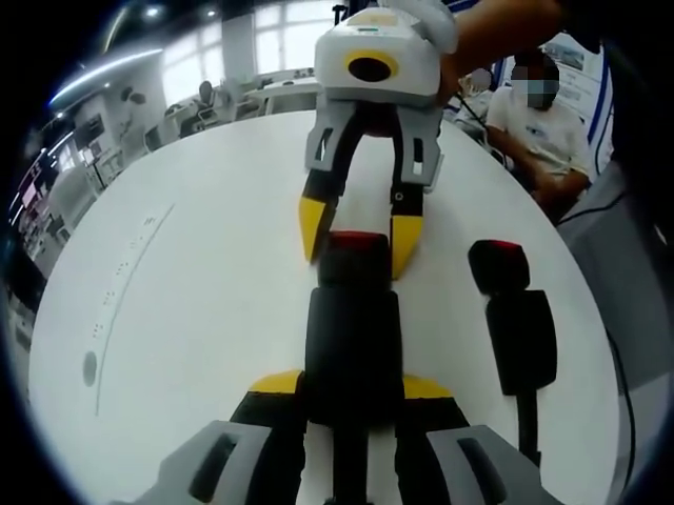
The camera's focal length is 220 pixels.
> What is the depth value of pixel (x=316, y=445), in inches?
3.8 in or so.
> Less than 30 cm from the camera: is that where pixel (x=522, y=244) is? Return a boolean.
True
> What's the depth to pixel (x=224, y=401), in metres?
The depth is 0.108 m.
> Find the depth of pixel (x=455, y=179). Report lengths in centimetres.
I'd estimate 27.4 cm.
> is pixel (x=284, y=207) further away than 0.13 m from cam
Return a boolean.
True
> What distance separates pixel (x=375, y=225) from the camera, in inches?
I'd estimate 8.0 in.
